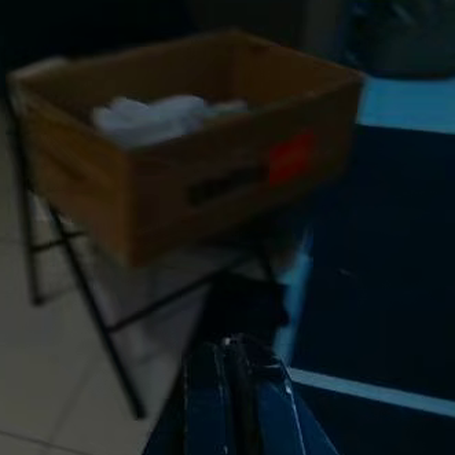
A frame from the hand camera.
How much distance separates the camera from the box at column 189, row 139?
approx. 67.7cm
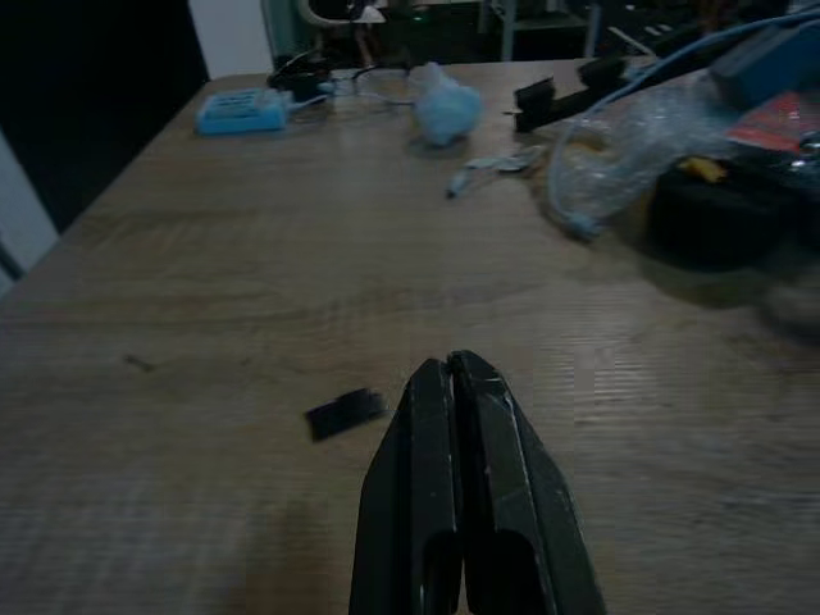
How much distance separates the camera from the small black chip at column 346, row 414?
approx. 23.7cm
